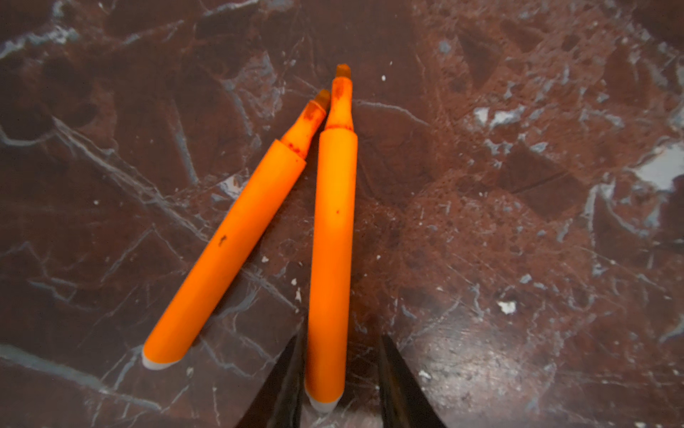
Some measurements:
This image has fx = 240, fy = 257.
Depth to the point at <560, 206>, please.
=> ~3.8 in
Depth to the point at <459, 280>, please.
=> ~3.9 in
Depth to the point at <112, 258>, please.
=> ~4.3 in
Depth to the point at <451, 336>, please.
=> ~3.9 in
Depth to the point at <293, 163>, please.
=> ~3.6 in
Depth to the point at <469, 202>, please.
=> ~3.9 in
